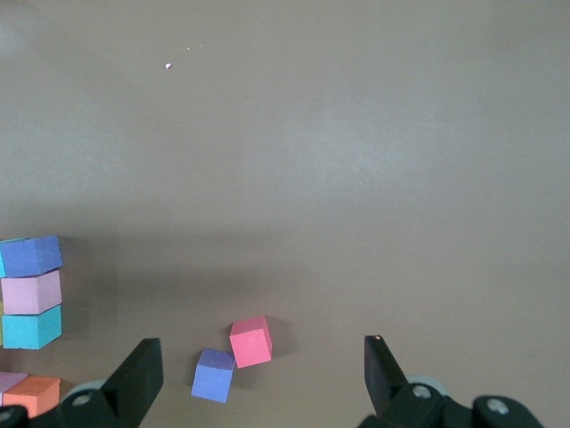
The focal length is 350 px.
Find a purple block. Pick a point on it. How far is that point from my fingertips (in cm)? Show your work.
Where the fingertips would meet: pixel (264, 341), depth ≈ 16.4 cm
Purple block: pixel (34, 256), depth ≈ 57.1 cm
Ahead = object depth − fingertip depth = 57.1 − 16.4 = 40.7 cm
Right of the fingertips ≈ -41.2 cm
Down from the fingertips ≈ 0.9 cm
Total distance = √(ahead² + right² + down²) = √(40.7² + (-41.2)² + 0.9²) = 57.9 cm
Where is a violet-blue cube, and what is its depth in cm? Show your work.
Location: (215, 369)
Opposite edges: (196, 371), (231, 379)
Span in pixels = √((231 − 196)² + (379 − 371)²) = 36 px
Real span ≈ 6.1 cm
Depth = focal length × real span ÷ span in pixels = 350 × 6.1 ÷ 36 = 59.3 cm
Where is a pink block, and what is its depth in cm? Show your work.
Location: (250, 338)
Opposite edges: (245, 319), (256, 363)
Span in pixels = √((256 − 245)² + (363 − 319)²) = 45 px
Real span ≈ 7.9 cm
Depth = focal length × real span ÷ span in pixels = 350 × 7.9 ÷ 45 = 61.4 cm
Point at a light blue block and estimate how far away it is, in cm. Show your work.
Location: (27, 332)
Opposite edges: (30, 315), (36, 349)
Span in pixels = √((36 − 30)² + (349 − 315)²) = 35 px
Real span ≈ 6.0 cm
Depth = focal length × real span ÷ span in pixels = 350 × 6.0 ÷ 35 = 60.0 cm
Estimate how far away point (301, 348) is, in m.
0.64
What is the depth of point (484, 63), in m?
0.59
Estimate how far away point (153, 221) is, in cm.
62.5
